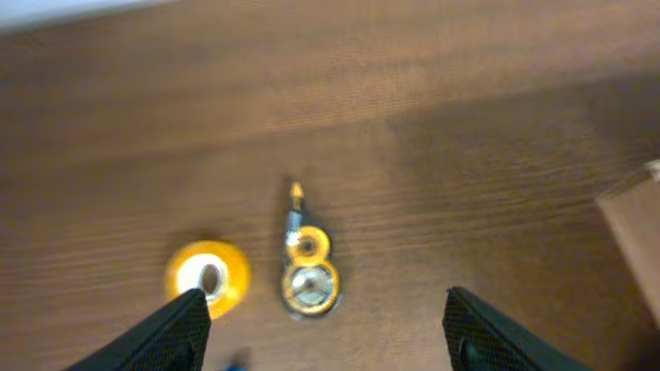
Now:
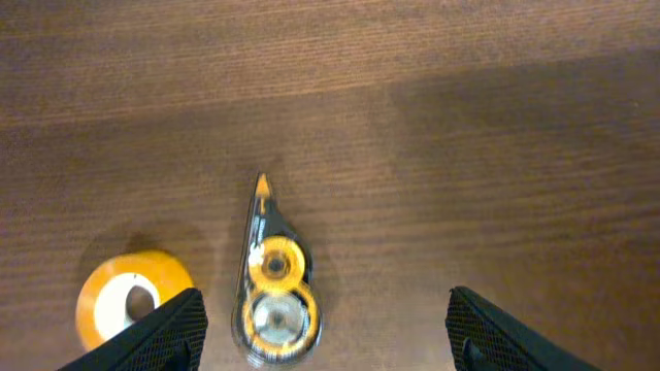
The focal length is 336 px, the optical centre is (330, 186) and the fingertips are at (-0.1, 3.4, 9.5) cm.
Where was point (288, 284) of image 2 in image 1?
[317, 260]
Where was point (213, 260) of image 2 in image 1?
[262, 245]
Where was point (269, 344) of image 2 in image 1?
[304, 304]
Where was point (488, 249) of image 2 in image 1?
[462, 232]
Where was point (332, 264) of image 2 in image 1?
[348, 246]
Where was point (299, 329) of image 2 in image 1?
[325, 293]
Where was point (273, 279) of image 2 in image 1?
[306, 256]
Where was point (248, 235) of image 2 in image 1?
[286, 225]
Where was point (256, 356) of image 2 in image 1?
[294, 313]
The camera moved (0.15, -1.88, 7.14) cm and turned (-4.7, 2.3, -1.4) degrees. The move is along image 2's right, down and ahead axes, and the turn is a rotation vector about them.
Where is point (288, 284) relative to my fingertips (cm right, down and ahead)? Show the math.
In image 1: (317, 260)
Lens distortion: small
With the camera's turn undone = (317, 260) rotated by (4.7, -2.3, 1.4) degrees = (302, 231)
Shift in y = 231 - 284 = -53 px
Pixels from centre = 231 - 186 = 45 px
Depth = (focal length × move down - pixels from centre × move ahead) / shift = (336 × (-1.88) - 45 × 7.14) / (-53) = (-631.68 - 321.3) / (-53) = -952.98 / (-53) = 18.0 cm
Right of the camera = (x - centre x) × depth / focal length = (288 - 330) × 18.0 / 336 = -2.2 cm
Down from the camera = (y - centre y) × depth / focal length = (284 - 186) × 18.0 / 336 = 5.2 cm
From the fingertips = (right, down, depth) - fingertips = (-2.2, 5.2, 18.0) - (-0.1, 3.4, 9.5) = (-2.1, 1.8, 8.5) cm
Is that point where the fingertips would close? no
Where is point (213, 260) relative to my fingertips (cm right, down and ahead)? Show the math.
In image 1: (262, 245)
Lens distortion: small
With the camera's turn undone = (262, 245) rotated by (4.7, -2.3, 1.4) degrees = (248, 215)
Shift in y = 215 - 260 = -45 px
Pixels from centre = 215 - 186 = 29 px
Depth = (focal length × move down - pixels from centre × move ahead) / shift = (336 × (-1.88) - 29 × 7.14) / (-45) = (-631.68 - 207.06) / (-45) = -838.74 / (-45) = 18.6 cm
Right of the camera = (x - centre x) × depth / focal length = (213 - 330) × 18.6 / 336 = -6.5 cm
Down from the camera = (y - centre y) × depth / focal length = (260 - 186) × 18.6 / 336 = 4.1 cm
From the fingertips = (right, down, depth) - fingertips = (-6.5, 4.1, 18.6) - (-0.1, 3.4, 9.5) = (-6.4, 0.7, 9.1) cm
Is that point where the fingertips would close? no
